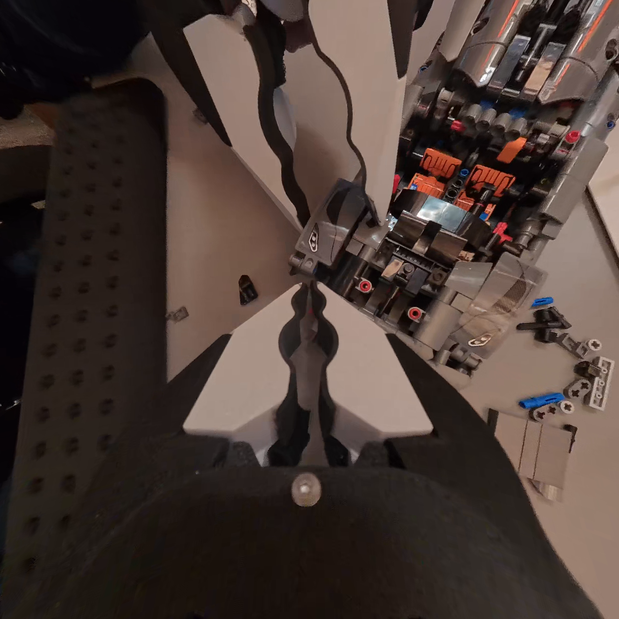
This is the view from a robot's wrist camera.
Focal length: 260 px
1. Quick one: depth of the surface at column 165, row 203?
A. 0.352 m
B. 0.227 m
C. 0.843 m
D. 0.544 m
B
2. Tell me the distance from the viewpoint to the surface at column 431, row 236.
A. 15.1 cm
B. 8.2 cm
A
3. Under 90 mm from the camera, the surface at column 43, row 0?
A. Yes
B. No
B
